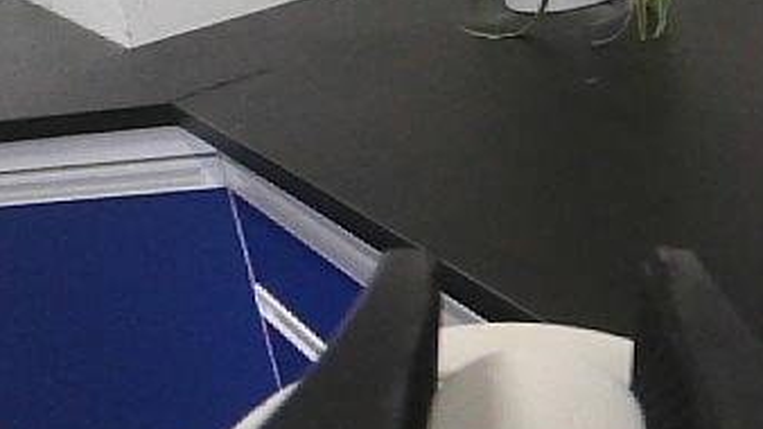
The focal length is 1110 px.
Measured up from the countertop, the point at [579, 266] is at 0.0 cm.
